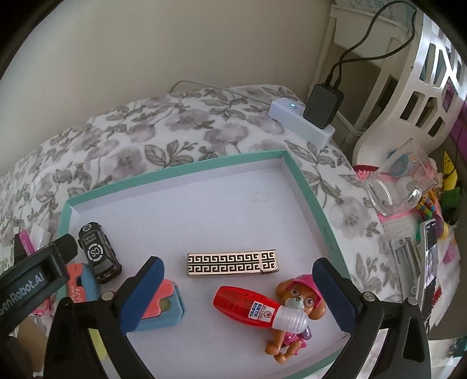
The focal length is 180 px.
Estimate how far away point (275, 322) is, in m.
0.107
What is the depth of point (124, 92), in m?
0.303
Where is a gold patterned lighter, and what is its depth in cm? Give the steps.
Position in the image: (232, 262)
Opposite edges: (232, 252), (233, 274)
Apparent size = √((233 - 232)² + (274 - 252)²) = 22 px
Real size ≈ 1.9 cm
Distance = focal length × real size / apparent size = 180 × 1.9 / 22 = 15.5 cm
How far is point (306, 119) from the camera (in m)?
0.252
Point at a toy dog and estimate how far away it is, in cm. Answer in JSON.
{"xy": [287, 293], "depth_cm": 13.3}
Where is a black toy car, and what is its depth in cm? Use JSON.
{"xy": [98, 252], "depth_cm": 12.9}
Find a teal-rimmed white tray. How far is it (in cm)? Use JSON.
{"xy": [187, 170], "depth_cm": 19.2}
